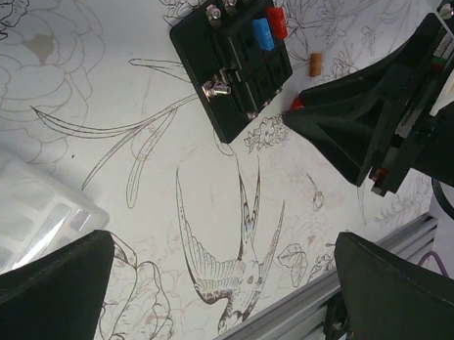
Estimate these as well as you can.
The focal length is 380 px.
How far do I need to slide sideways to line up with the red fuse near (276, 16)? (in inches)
right: 1.4 inches
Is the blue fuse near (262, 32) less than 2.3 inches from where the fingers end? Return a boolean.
false
